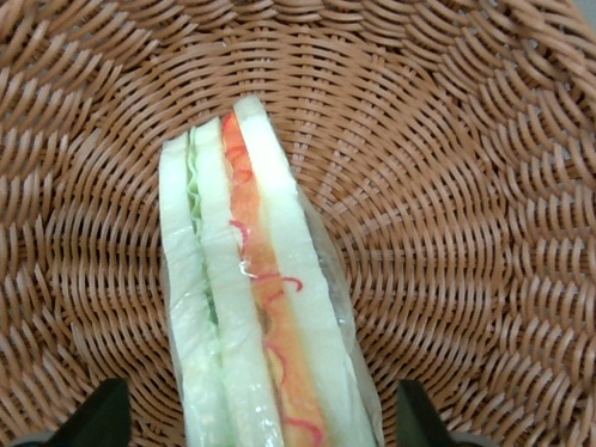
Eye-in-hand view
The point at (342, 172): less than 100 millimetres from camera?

No

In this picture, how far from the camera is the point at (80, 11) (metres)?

About 0.178 metres

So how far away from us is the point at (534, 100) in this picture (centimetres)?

About 18.0 centimetres

